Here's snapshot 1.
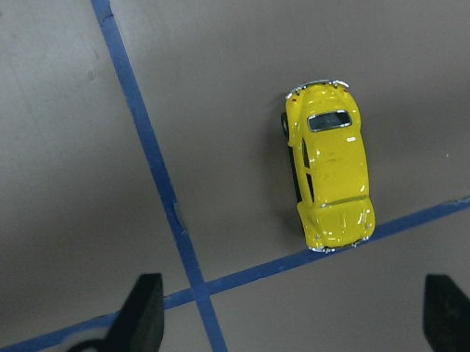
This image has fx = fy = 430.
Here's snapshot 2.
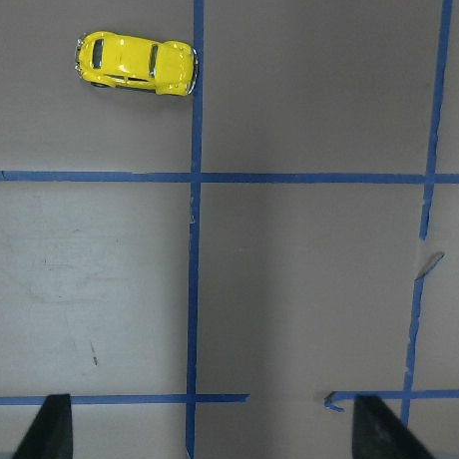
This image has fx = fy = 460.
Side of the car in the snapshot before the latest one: right.
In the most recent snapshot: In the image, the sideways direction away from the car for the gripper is right.
